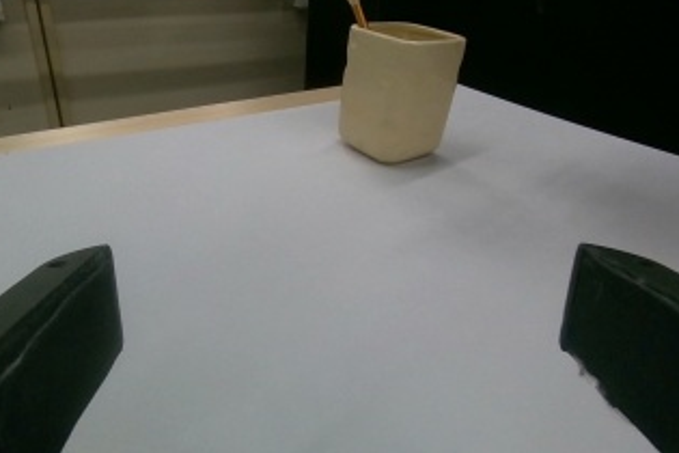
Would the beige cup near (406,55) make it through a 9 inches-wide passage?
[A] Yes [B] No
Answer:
A
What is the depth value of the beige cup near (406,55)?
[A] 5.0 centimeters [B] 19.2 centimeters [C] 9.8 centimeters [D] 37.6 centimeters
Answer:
D
